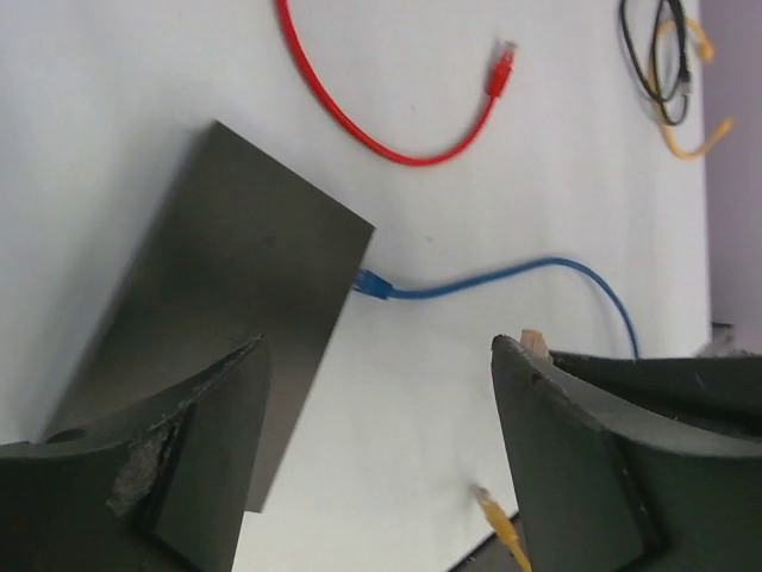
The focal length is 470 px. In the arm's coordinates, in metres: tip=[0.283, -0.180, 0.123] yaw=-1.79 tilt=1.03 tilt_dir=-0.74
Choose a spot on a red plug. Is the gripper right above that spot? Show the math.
Red plug: at (504, 66)
Spot straight below the gripper: (258, 322)
Gap right in the image ≈ 0.198 m
Gap up in the image ≈ 0.174 m
Image right, in the arm's axes = (cos(yaw), sin(yaw)) = (cos(-1.79), sin(-1.79)) = (-0.217, -0.976)
Image up, in the arm's axes = (-sin(yaw), cos(yaw)) = (0.976, -0.217)
Move = gap right × image right + gap up × image up = 0.198 × (-0.217, -0.976) + 0.174 × (0.976, -0.217) = (0.127, -0.231) m
Target = tip + move = (0.283, -0.180) + (0.127, -0.231) = (0.410, -0.411) m
Distance to move = √(0.127² + (-0.231)²) = 0.264 m
Lined up (within 0.02 m)? 0.264 ≥ 0.02, so no
